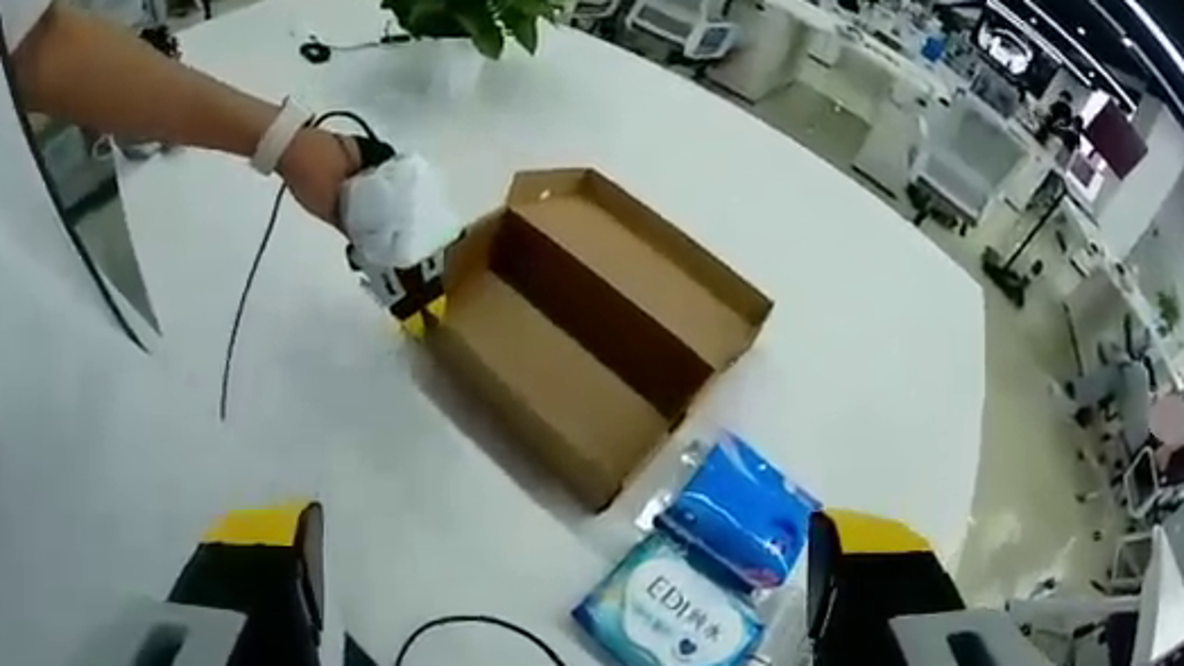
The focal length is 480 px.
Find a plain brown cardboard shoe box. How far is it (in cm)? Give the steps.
Location: (589, 325)
Edge pixels: (476, 222), (687, 411)
Size in pixels = sqrt((687 - 476)^2 + (411 - 222)^2) = 283 px
Actual size: about 30.2 cm
Depth = focal length * actual size / size in pixels = 480 * 30.2 / 283 = 51.2 cm
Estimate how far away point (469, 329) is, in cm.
52.0
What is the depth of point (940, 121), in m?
1.800
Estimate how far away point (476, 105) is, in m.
0.841
